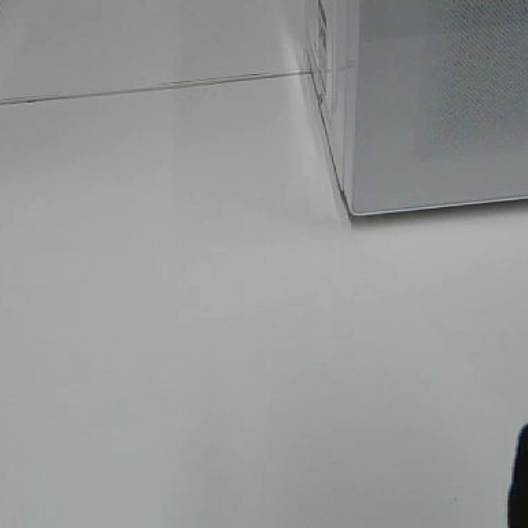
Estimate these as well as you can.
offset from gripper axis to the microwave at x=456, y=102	15 cm to the right, 3 cm up
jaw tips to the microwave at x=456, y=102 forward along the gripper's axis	37 cm
